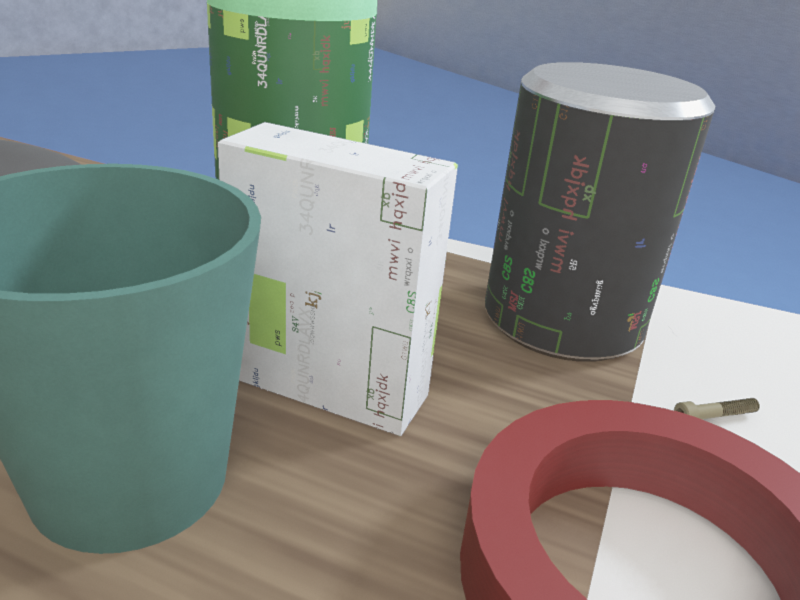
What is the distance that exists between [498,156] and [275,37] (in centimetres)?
239.7

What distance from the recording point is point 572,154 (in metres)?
0.254

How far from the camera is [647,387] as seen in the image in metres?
0.288

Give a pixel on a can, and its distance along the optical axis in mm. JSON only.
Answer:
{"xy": [592, 205], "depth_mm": 259}

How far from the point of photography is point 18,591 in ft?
0.591

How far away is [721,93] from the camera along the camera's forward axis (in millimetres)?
2728

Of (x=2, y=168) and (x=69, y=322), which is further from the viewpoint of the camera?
(x=2, y=168)

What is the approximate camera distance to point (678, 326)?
334 millimetres

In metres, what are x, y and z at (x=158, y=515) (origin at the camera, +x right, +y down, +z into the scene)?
(-0.066, 0.059, 0.190)

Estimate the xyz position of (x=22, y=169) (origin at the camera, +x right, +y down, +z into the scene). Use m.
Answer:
(-0.218, -0.075, 0.402)

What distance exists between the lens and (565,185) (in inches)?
10.23

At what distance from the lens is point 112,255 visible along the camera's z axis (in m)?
0.215

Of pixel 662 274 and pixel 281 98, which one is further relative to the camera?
pixel 662 274

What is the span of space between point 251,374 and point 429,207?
0.331 ft

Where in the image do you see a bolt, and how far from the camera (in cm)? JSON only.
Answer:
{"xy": [718, 408], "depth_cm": 26.7}

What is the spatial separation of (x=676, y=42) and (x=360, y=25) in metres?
2.950

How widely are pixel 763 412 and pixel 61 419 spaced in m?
0.254

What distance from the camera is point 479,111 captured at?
312.5 cm

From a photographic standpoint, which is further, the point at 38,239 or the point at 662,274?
the point at 662,274
